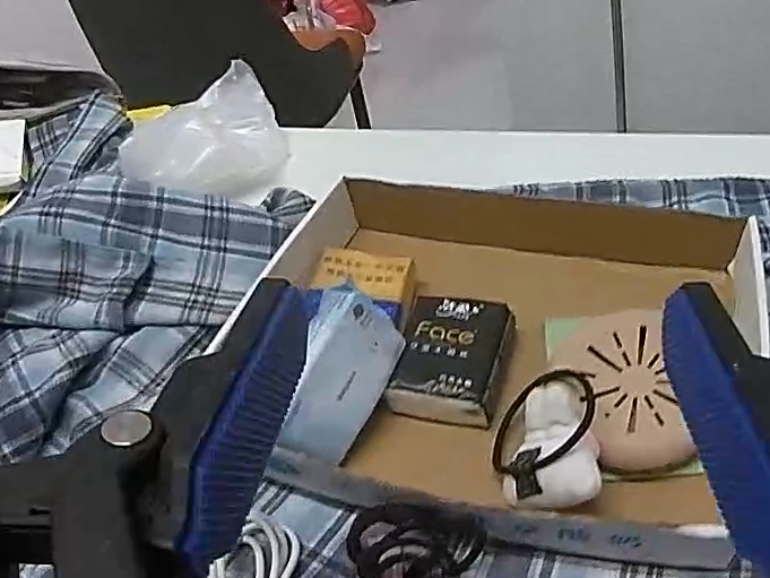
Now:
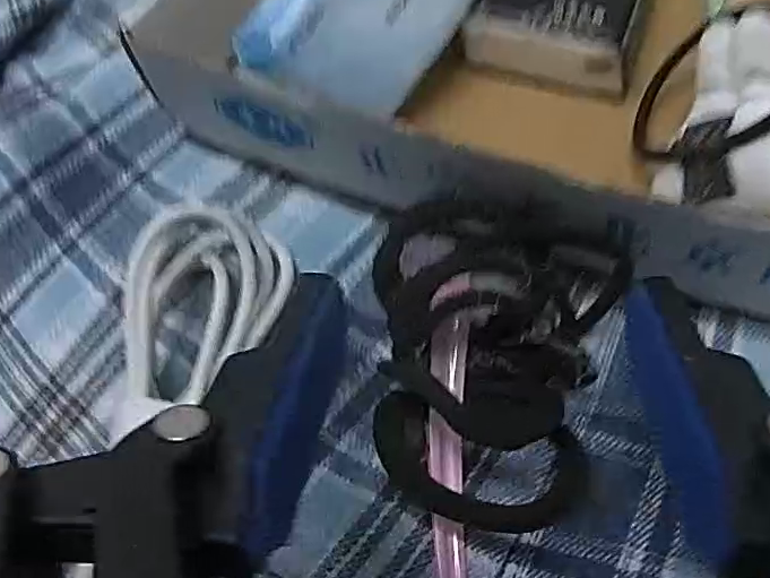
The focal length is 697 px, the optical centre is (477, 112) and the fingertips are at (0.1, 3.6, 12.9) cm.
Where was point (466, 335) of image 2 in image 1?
[400, 575]
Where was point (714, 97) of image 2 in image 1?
[534, 434]
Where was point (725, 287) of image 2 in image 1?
[542, 541]
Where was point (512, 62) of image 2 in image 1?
[417, 411]
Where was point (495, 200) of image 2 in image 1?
[409, 505]
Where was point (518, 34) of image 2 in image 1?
[419, 395]
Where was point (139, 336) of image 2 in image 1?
out of view
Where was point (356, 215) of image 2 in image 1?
[333, 509]
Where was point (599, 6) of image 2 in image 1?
[467, 378]
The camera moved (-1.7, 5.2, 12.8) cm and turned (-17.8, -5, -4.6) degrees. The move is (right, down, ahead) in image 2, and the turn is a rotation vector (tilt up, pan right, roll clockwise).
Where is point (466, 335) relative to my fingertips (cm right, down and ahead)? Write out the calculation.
Match in image 1: (400, 575)
Lens distortion: too large to triangulate
Depth by eye ≈ 13.0 cm
Right of the camera = (x − centre x) × depth ÷ focal length = (466 − 477) × 13.0 ÷ 697 = -0.2 cm
Down from the camera = (y − centre y) × depth ÷ focal length = (335 − 112) × 13.0 ÷ 697 = 4.2 cm
Offset = (right, down, depth) − fingertips = (-0.2, 4.2, 13.0) − (0.1, 3.6, 12.9) = (-0.3, 0.6, 0.1) cm
Would the fingertips close on that exact spot? yes
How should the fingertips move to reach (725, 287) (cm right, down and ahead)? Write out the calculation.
Match in image 1: (542, 541)
Lens distortion: too large to triangulate
Depth by eye ≈ 14.1 cm
Right of the camera ≈ 5.4 cm
Down from the camera ≈ 3.8 cm
Offset = (right, down, depth) − fingertips = (5.4, 3.8, 14.1) − (0.1, 3.6, 12.9) = (5.3, 0.2, 1.2) cm
Would the fingertips close on that exact spot? no
